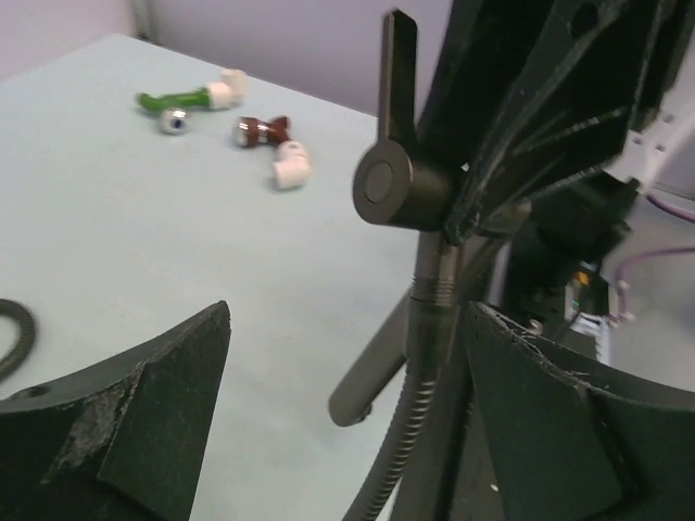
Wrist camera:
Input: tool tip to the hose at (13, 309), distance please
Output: about 14.6in
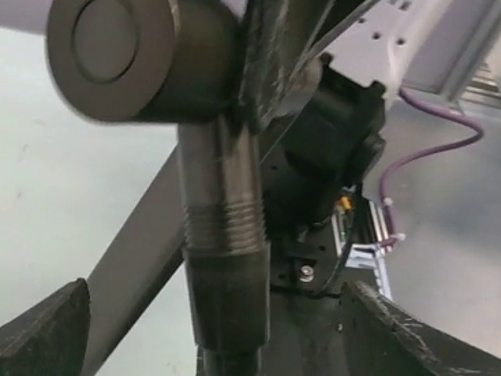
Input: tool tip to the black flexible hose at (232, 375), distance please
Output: about 1.0in
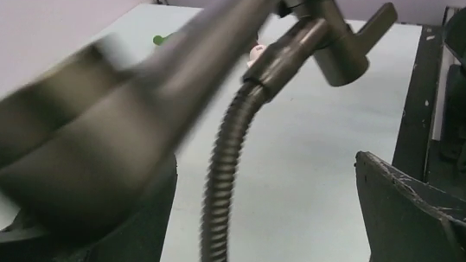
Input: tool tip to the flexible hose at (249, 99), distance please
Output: about 1.2in
